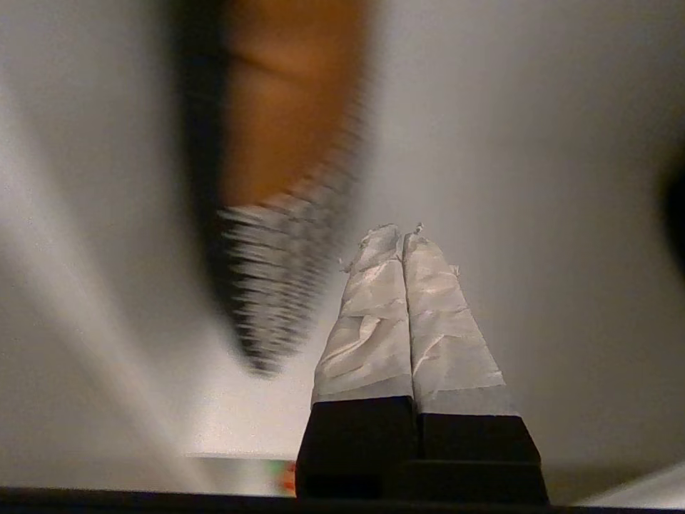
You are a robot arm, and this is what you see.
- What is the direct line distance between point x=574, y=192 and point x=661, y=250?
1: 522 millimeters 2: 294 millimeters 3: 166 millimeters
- 3
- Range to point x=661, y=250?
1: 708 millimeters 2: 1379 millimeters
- 1
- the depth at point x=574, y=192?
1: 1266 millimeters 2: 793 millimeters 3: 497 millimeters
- 2
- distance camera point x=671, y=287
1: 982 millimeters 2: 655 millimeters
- 2
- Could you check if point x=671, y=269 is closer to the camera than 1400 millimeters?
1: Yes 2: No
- 1
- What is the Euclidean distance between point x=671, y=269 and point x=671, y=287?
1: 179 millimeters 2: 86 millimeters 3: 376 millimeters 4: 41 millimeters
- 4
